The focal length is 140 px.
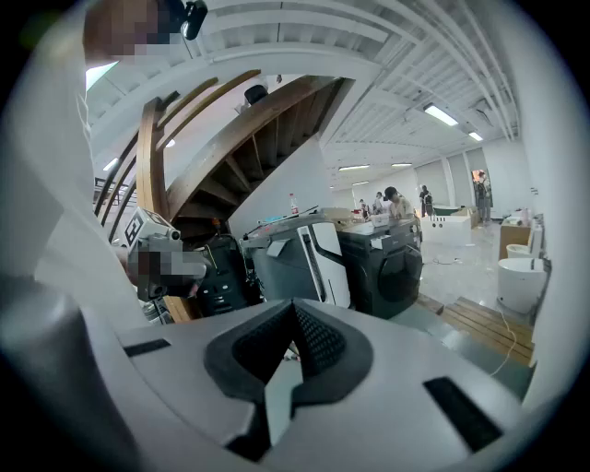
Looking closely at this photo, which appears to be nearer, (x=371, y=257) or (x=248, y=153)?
(x=371, y=257)

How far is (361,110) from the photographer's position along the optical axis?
1.761 m

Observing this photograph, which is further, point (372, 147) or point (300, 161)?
point (372, 147)

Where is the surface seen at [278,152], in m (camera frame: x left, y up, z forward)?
(0.261, 1.224, 1.931)

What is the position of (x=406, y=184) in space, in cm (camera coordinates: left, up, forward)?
(-476.3, 208.2, 490.1)

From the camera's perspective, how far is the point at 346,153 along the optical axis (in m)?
3.629

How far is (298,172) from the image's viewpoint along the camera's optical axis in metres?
2.207

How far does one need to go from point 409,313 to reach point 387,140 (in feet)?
13.716

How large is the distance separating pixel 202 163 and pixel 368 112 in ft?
8.931

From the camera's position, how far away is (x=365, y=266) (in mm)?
1000

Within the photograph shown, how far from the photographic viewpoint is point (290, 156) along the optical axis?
7.030 ft

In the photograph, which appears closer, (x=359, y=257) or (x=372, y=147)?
(x=359, y=257)

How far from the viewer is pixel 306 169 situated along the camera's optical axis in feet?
7.340

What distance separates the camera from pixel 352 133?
8.480ft

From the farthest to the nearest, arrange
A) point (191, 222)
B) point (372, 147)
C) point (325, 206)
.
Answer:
1. point (372, 147)
2. point (325, 206)
3. point (191, 222)

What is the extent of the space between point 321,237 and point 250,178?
1.490 meters

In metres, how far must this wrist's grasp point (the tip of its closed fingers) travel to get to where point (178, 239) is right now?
0.290

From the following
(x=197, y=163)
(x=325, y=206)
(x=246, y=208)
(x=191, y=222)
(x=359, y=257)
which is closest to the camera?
(x=197, y=163)

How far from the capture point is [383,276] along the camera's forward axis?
911 mm

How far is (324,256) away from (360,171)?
511.6 centimetres

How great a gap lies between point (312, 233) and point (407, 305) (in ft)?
3.845

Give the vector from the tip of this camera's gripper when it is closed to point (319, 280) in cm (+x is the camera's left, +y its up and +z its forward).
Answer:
(-17.1, -28.3, 82.8)

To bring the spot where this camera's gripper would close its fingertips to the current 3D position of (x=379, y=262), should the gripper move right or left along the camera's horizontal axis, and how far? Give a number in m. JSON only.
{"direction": "right", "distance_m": 0.623}

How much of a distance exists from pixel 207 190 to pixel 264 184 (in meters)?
1.177

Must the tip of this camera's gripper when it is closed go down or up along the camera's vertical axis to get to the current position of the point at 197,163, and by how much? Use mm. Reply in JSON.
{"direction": "up", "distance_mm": 546}

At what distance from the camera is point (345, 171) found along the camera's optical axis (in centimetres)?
469.7

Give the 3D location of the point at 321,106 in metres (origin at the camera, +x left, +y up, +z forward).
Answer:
(-0.318, 1.595, 1.374)
